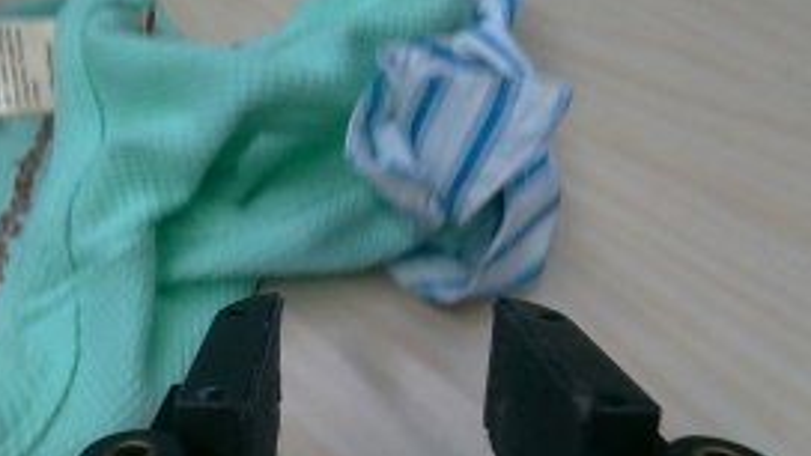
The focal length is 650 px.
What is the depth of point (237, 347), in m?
0.085
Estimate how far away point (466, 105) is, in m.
0.160
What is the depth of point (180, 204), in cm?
16.2
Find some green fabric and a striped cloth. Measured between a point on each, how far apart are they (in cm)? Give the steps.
Green fabric: at (201, 198), depth ≈ 17.0 cm
Striped cloth: at (460, 111), depth ≈ 16.0 cm
Difference in the image plane ≈ 6.9 cm
Depth difference = 17.0 - 16.0 = 1.0 cm
Total distance = sqrt(difference in the image plane^2 + depth difference^2) = sqrt(6.9^2 + 1.0^2) = 7.0 cm
